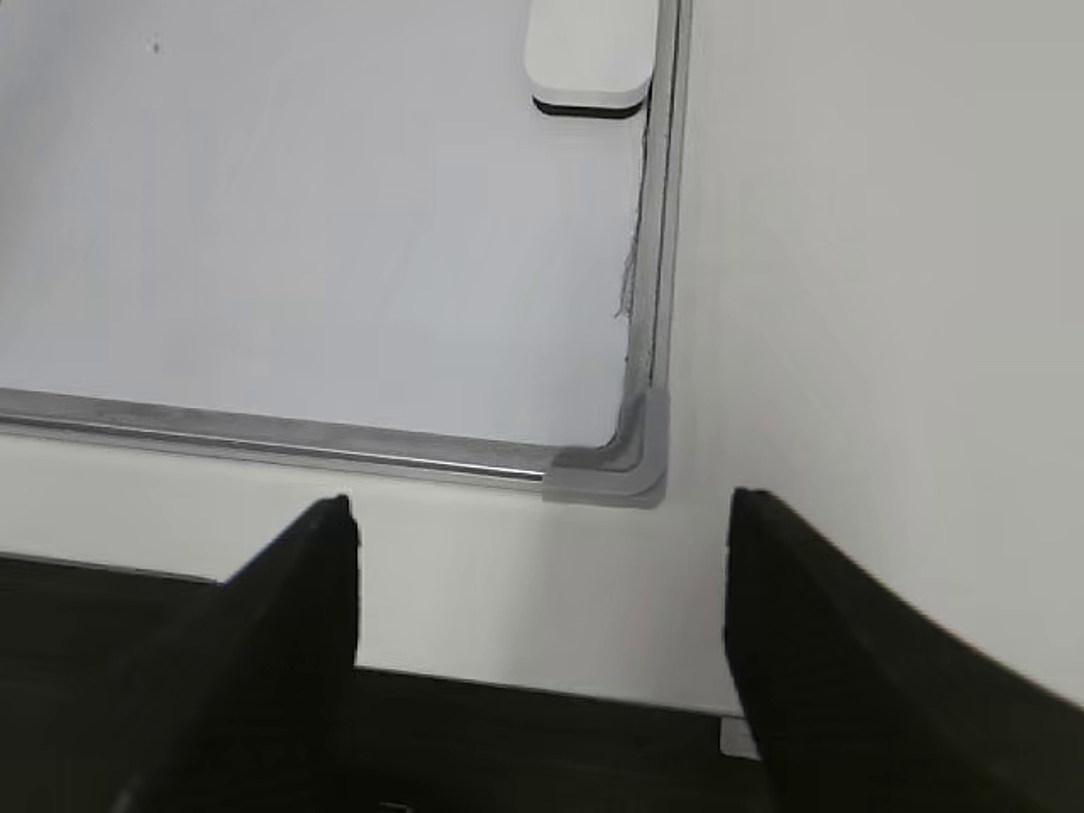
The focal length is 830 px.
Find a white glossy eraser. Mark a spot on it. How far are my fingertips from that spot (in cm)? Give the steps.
Where the fingertips would meet: pixel (537, 549), depth ≈ 12.1 cm
White glossy eraser: pixel (588, 58), depth ≈ 41.4 cm
Ahead = object depth − fingertip depth = 41.4 − 12.1 = 29.3 cm
Right of the fingertips ≈ 2.2 cm
Down from the fingertips ≈ -18.3 cm
Distance = √(ahead² + right² + down²) = √(29.3² + 2.2² + (-18.3)²) = 34.6 cm
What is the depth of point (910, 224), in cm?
38.0
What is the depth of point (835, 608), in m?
0.086
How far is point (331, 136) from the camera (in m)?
0.411
